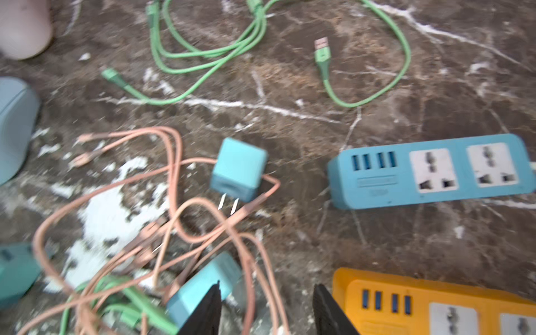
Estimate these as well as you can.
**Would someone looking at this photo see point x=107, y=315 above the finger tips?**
no

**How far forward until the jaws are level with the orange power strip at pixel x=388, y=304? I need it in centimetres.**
2.1

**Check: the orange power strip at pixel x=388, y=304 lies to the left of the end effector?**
no

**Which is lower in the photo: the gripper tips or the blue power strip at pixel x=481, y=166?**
the gripper tips

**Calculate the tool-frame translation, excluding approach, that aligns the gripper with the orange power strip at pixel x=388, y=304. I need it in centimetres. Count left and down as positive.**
(-9.1, 6.0)

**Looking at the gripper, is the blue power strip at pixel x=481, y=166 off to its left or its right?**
right

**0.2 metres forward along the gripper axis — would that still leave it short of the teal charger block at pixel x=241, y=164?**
no

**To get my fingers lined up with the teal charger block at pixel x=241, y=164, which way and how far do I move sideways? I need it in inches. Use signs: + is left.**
0.9

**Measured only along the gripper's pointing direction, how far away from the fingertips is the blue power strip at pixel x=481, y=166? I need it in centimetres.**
8.1

